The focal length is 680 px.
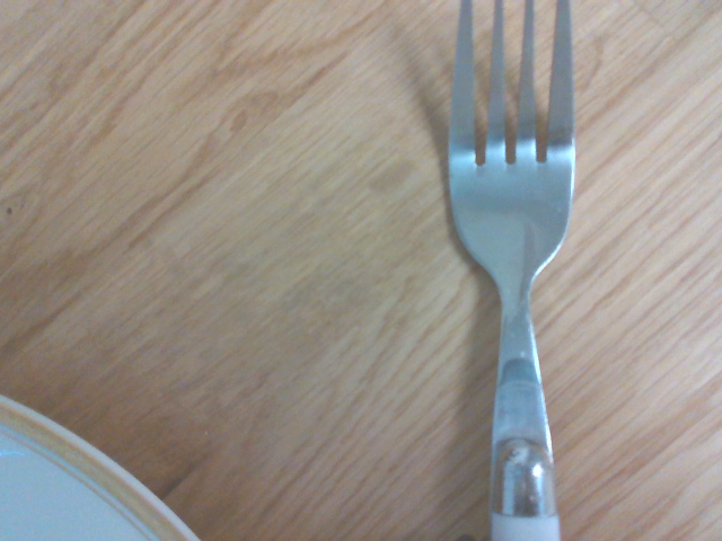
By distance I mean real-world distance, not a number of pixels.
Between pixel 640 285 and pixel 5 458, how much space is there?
138mm

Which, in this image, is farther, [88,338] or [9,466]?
[88,338]

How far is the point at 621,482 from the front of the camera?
0.145 metres

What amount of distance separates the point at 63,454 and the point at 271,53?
10.0 centimetres

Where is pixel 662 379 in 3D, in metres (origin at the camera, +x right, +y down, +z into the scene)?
(0.064, 0.024, 0.147)

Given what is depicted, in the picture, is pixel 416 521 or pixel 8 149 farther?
pixel 8 149

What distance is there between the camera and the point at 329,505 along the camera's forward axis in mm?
152

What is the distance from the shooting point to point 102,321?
163 mm

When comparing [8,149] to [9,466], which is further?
[8,149]

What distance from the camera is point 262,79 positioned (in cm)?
16.5

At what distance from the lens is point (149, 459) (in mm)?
158

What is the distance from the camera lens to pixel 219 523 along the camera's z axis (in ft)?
0.506

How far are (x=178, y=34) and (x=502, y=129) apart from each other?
82 mm

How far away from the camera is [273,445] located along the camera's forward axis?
0.508 ft

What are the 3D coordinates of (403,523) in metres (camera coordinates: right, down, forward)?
(0.009, 0.056, 0.150)

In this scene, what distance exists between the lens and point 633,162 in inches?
5.99

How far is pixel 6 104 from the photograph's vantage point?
0.172 meters

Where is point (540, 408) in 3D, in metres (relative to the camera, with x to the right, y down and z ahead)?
(0.036, 0.029, 0.139)

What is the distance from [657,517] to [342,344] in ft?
0.247

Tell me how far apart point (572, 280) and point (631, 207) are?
20mm

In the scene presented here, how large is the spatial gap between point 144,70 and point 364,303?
3.11 inches
